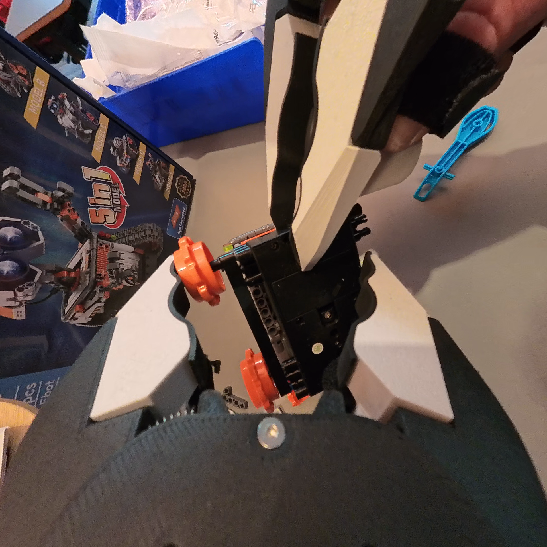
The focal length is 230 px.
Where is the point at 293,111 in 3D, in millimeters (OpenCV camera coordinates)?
(9, -77, 108)

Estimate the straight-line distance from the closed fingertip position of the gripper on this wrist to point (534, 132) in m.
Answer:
0.260

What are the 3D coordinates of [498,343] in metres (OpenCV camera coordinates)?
(0.187, 0.058, 0.191)

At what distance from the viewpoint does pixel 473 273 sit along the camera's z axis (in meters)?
0.204

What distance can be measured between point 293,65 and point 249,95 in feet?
0.720

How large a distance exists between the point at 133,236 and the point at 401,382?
0.971 feet

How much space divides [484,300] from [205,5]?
0.393 meters

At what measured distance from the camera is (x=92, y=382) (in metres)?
0.063

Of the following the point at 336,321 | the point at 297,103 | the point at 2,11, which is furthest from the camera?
the point at 2,11

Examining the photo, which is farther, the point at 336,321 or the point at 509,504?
the point at 336,321

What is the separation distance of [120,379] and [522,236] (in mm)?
293

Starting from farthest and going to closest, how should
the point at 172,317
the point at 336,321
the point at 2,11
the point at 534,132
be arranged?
1. the point at 2,11
2. the point at 534,132
3. the point at 336,321
4. the point at 172,317

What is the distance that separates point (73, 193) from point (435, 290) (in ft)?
1.137

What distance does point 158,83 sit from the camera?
25.9 cm

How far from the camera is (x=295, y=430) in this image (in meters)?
0.049

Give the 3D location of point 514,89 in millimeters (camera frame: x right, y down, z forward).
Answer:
(224, -171, 213)

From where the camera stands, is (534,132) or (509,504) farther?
(534,132)

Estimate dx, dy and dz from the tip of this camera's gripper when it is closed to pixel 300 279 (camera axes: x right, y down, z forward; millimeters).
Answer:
(14, 19, -30)

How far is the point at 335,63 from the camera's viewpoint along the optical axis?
2.94 inches

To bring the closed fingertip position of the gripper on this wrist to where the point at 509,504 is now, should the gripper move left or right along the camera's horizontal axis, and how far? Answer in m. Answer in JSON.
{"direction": "right", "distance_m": 0.044}

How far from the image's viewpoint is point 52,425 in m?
0.054

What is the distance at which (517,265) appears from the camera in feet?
0.636

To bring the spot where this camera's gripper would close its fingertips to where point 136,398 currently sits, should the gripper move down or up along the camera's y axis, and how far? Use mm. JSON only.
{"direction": "down", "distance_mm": 48}

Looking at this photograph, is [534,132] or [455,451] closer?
[455,451]

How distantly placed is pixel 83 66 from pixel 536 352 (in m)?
0.542

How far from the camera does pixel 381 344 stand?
2.89 inches

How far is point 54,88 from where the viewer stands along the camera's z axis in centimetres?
19.2
